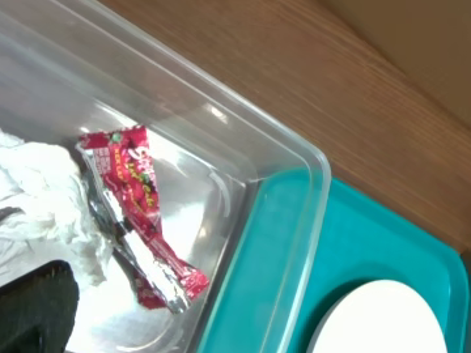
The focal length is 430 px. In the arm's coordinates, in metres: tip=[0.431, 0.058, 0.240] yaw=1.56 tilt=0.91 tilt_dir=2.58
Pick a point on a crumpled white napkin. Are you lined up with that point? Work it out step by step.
Crumpled white napkin: at (25, 205)
Where the gripper would land, going straight down: (85, 264)
Gap right in the image ≈ -0.040 m
Gap up in the image ≈ 0.036 m
Image right, in the arm's axes = (cos(yaw), sin(yaw)) = (cos(1.56), sin(1.56)) = (0.011, 1.000)
Image up, in the arm's axes = (-sin(yaw), cos(yaw)) = (-1.000, 0.011)
Move = gap right × image right + gap up × image up = -0.040 × (0.011, 1.000) + 0.036 × (-1.000, 0.011) = (-0.036, -0.040) m
Target = tip + move = (0.431, 0.058) + (-0.036, -0.040) = (0.395, 0.018) m
Length of the move = √((-0.036)² + (-0.040)²) = 0.054 m
Lined up (within 0.02 m)? 0.054 ≥ 0.02, so no
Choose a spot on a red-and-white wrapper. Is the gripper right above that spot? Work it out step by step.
Red-and-white wrapper: at (139, 212)
Where the gripper would land, going straight down: (85, 264)
Gap right in the image ≈ 0.026 m
Gap up in the image ≈ 0.034 m
Image right, in the arm's axes = (cos(yaw), sin(yaw)) = (cos(1.56), sin(1.56)) = (0.011, 1.000)
Image up, in the arm's axes = (-sin(yaw), cos(yaw)) = (-1.000, 0.011)
Move = gap right × image right + gap up × image up = 0.026 × (0.011, 1.000) + 0.034 × (-1.000, 0.011) = (-0.034, 0.026) m
Target = tip + move = (0.431, 0.058) + (-0.034, 0.026) = (0.397, 0.084) m
Length of the move = √((-0.034)² + 0.026²) = 0.043 m
Lined up (within 0.02 m)? 0.043 ≥ 0.02, so no
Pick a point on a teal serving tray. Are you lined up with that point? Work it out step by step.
Teal serving tray: at (372, 239)
Where the gripper would land, going straight down: (85, 264)
Gap right in the image ≈ 0.278 m
Gap up in the image ≈ 0.025 m
Image right, in the arm's axes = (cos(yaw), sin(yaw)) = (cos(1.56), sin(1.56)) = (0.011, 1.000)
Image up, in the arm's axes = (-sin(yaw), cos(yaw)) = (-1.000, 0.011)
Move = gap right × image right + gap up × image up = 0.278 × (0.011, 1.000) + 0.025 × (-1.000, 0.011) = (-0.022, 0.278) m
Target = tip + move = (0.431, 0.058) + (-0.022, 0.278) = (0.409, 0.336) m
Length of the move = √((-0.022)² + 0.278²) = 0.279 m
Lined up (within 0.02 m)? 0.279 ≥ 0.02, so no
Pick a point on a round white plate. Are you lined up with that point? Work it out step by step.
Round white plate: at (374, 330)
Where the gripper would land, going straight down: (85, 264)
Gap right in the image ≈ 0.274 m
Gap up in the image ≈ -0.062 m
Image right, in the arm's axes = (cos(yaw), sin(yaw)) = (cos(1.56), sin(1.56)) = (0.011, 1.000)
Image up, in the arm's axes = (-sin(yaw), cos(yaw)) = (-1.000, 0.011)
Move = gap right × image right + gap up × image up = 0.274 × (0.011, 1.000) + (-0.062) × (-1.000, 0.011) = (0.065, 0.273) m
Target = tip + move = (0.431, 0.058) + (0.065, 0.273) = (0.496, 0.331) m
Length of the move = √(0.065² + 0.273²) = 0.281 m
Lined up (within 0.02 m)? 0.281 ≥ 0.02, so no
